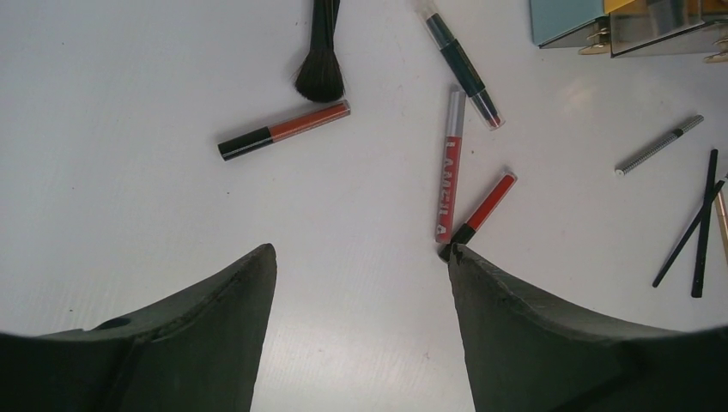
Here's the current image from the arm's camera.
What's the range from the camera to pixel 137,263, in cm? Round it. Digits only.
27
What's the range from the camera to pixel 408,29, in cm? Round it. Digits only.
31
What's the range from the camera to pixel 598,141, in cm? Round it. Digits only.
38
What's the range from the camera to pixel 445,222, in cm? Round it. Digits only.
32
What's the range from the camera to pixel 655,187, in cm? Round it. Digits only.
41
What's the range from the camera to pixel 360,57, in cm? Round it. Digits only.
30
